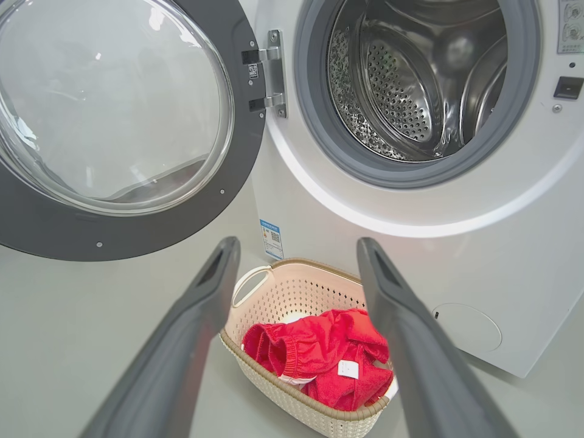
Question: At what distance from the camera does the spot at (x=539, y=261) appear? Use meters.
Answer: 0.359

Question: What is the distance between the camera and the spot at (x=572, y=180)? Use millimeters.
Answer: 300

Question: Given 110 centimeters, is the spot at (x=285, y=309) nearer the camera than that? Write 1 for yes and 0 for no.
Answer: 1

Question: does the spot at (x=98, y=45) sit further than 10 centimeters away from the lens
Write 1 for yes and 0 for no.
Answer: 1

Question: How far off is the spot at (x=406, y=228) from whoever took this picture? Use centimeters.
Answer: 46.2

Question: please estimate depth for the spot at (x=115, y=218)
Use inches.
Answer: 15.3

